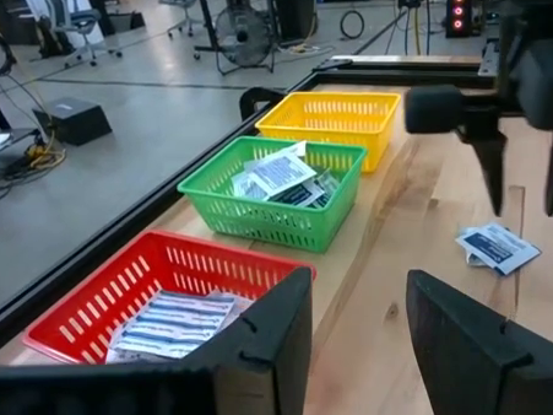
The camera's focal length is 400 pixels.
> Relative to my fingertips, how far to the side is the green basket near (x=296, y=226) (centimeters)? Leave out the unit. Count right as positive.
-3.6
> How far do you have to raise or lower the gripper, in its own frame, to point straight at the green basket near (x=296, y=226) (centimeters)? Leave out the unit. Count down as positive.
6.8
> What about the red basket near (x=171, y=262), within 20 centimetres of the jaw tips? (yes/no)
no
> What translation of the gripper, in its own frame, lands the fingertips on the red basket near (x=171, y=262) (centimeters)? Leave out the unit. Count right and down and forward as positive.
[-13.4, 8.7, 18.8]
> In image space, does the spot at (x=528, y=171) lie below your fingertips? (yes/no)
no
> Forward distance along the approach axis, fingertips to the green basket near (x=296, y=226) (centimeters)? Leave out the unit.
21.8
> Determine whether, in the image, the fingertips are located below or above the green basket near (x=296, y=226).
below
